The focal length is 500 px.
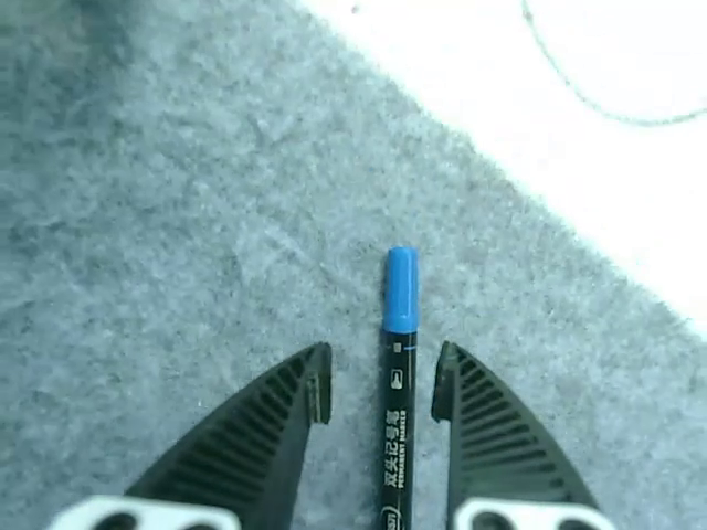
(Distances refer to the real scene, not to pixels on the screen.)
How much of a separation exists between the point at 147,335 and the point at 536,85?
145mm

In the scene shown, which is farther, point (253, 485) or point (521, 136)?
point (521, 136)

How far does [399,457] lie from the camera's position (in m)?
0.15

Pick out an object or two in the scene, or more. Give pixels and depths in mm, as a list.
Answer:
- black marker (398, 387): 155 mm

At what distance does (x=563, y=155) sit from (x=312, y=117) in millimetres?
83

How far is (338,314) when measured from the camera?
0.16 metres

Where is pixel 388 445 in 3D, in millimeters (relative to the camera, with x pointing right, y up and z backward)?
(7, -56, -156)

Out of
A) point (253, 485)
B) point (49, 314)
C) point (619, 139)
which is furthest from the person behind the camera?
point (619, 139)

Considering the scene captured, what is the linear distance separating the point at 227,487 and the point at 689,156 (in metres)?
0.18

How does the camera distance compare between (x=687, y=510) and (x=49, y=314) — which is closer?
(x=49, y=314)

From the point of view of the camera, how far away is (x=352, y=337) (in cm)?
15.9

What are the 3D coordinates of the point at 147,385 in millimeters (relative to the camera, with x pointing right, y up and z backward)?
(-66, -36, -151)

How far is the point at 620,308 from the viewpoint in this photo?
171 mm

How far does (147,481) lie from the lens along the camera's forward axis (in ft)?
0.27

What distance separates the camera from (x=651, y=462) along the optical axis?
6.98 inches

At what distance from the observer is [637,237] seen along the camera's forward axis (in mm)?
170

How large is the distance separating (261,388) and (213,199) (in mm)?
66

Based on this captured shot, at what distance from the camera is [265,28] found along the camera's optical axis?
149mm
